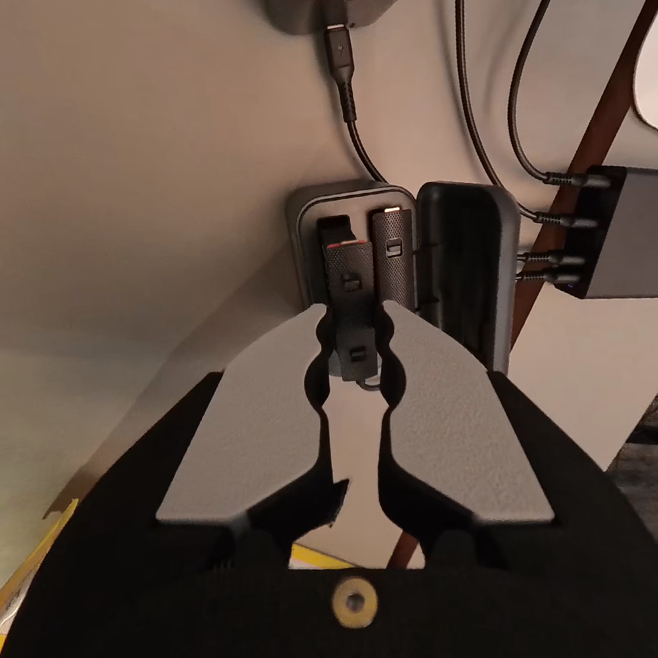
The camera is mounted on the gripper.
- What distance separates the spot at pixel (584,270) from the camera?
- 0.205 m
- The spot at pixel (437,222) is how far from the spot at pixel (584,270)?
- 0.120 m
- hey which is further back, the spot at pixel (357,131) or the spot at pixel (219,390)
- the spot at pixel (357,131)
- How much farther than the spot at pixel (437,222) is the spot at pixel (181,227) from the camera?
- 0.038 m
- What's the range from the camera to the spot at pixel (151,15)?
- 0.148 m
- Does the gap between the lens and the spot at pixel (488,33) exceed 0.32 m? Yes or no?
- no
